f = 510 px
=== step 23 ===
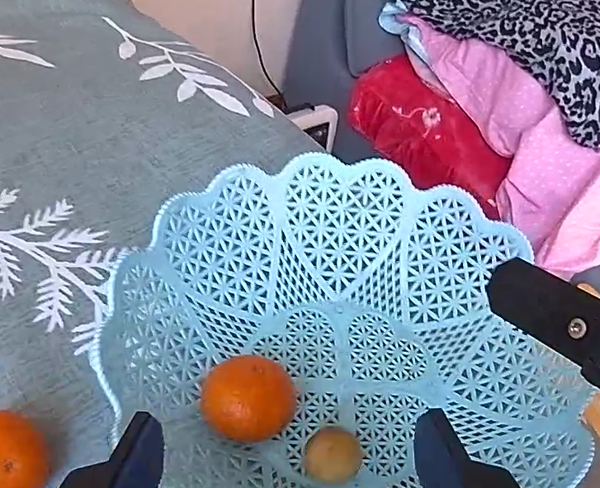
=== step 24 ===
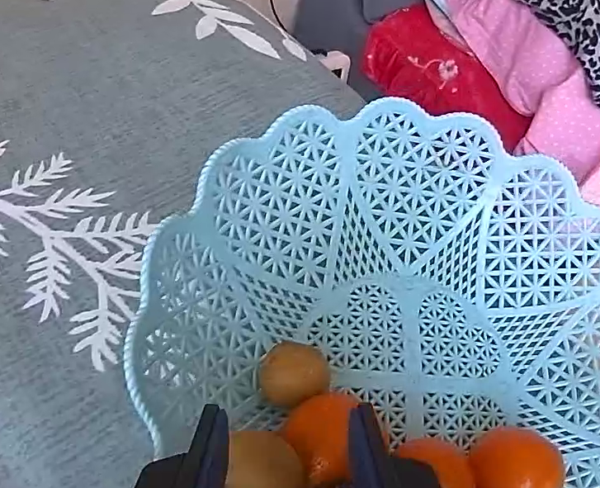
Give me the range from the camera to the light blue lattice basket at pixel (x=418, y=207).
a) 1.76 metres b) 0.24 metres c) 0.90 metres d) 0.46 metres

b) 0.24 metres

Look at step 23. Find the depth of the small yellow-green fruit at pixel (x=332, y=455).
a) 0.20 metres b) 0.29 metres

a) 0.20 metres

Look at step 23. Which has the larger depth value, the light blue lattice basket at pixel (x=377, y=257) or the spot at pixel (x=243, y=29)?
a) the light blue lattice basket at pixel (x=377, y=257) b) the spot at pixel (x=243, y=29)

b) the spot at pixel (x=243, y=29)

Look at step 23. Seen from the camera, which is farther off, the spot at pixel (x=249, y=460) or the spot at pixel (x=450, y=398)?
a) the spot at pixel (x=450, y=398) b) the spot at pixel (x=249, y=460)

a) the spot at pixel (x=450, y=398)

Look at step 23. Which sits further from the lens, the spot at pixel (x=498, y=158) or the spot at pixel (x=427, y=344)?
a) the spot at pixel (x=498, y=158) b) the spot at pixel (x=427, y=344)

a) the spot at pixel (x=498, y=158)

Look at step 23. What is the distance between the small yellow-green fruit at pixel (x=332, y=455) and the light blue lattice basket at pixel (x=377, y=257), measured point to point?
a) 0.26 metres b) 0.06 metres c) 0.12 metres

c) 0.12 metres

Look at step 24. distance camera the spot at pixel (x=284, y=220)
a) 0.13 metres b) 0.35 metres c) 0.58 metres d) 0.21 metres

d) 0.21 metres

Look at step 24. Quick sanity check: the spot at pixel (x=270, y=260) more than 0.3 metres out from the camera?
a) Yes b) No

b) No

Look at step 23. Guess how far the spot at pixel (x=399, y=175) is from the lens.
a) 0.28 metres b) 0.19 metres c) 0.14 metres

a) 0.28 metres

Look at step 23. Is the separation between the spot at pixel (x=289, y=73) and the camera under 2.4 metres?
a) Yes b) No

a) Yes

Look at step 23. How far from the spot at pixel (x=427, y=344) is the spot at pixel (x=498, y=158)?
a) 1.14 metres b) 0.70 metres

a) 1.14 metres

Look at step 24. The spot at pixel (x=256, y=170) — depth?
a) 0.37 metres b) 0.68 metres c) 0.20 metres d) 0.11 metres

c) 0.20 metres

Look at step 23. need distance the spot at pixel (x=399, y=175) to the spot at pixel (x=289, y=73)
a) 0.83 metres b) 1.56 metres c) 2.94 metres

b) 1.56 metres

